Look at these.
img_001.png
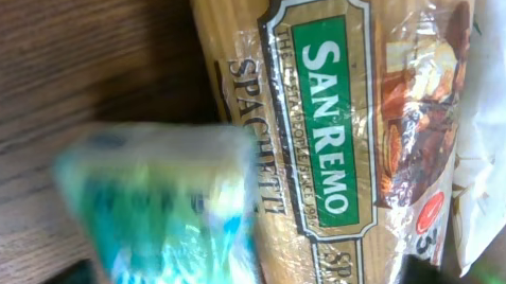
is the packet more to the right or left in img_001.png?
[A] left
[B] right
B
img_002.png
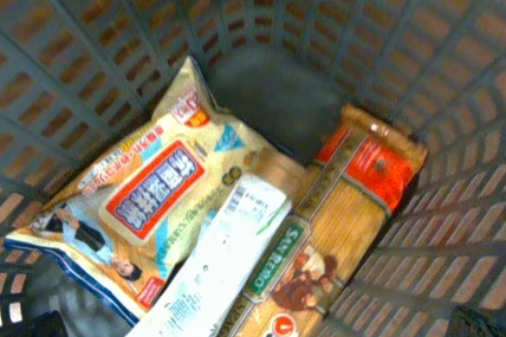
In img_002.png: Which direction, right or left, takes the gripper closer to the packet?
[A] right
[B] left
A
